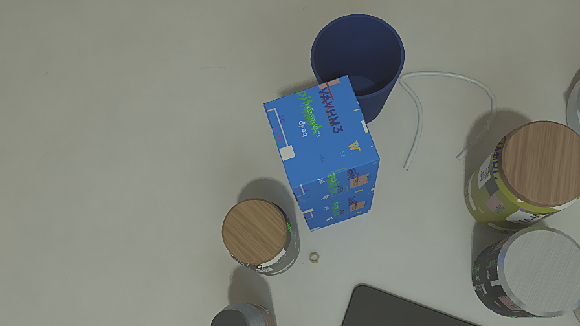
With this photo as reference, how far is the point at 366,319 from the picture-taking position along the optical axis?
0.553 m

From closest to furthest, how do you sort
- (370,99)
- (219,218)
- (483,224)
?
(370,99), (483,224), (219,218)

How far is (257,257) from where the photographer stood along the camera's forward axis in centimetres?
47.3

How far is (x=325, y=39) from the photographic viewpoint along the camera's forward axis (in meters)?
0.543

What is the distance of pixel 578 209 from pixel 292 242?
302 mm

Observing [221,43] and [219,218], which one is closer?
[219,218]

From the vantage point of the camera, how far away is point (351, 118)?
0.404 meters

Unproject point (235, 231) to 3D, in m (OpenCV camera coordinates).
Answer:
(-0.048, 0.060, 0.481)

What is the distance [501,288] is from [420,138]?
7.84 inches

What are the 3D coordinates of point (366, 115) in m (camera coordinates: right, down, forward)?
(0.079, -0.050, 0.575)

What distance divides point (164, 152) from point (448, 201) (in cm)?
32.0

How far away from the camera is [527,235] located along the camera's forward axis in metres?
0.460

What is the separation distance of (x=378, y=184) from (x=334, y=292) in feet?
0.405

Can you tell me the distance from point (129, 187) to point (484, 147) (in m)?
0.395

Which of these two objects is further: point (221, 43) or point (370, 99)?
point (221, 43)

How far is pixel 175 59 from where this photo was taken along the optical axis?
2.178ft

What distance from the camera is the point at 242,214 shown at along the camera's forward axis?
484 millimetres

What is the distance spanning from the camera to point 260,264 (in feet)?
1.601

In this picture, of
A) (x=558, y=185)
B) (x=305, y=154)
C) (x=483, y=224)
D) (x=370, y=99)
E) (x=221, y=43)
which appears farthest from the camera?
(x=221, y=43)

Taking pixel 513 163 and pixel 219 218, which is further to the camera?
pixel 219 218

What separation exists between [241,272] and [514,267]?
0.273 metres

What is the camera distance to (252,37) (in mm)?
661

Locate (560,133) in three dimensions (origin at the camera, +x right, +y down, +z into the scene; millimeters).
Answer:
(220, -24, 449)
